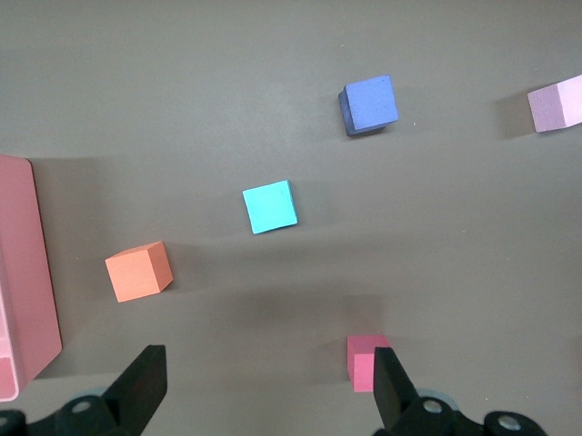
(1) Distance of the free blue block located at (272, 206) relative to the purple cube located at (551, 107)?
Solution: around 15.8 inches
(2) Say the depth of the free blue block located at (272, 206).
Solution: around 18.4 inches
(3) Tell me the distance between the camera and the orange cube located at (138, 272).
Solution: around 18.6 inches
